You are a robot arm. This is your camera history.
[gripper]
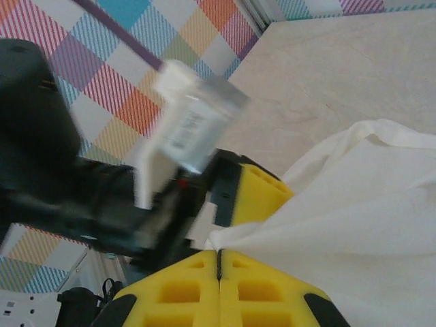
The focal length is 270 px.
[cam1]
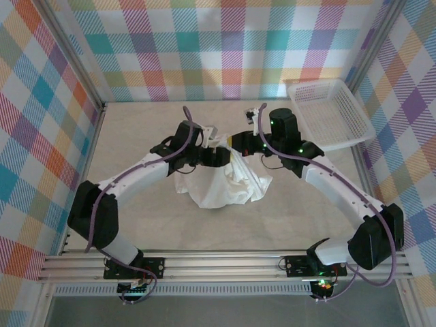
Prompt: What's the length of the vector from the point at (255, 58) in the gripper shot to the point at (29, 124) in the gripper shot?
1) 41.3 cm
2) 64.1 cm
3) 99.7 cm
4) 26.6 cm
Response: 2)

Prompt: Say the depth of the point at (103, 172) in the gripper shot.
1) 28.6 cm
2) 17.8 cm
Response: 2)

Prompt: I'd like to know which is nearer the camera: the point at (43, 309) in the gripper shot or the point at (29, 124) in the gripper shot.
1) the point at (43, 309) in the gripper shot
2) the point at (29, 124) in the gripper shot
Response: 2)

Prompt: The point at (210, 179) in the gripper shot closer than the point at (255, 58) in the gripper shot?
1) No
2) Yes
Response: 2)

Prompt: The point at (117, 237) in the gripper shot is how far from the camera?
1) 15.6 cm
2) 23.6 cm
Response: 1)

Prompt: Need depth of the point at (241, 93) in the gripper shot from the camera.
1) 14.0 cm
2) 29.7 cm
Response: 1)

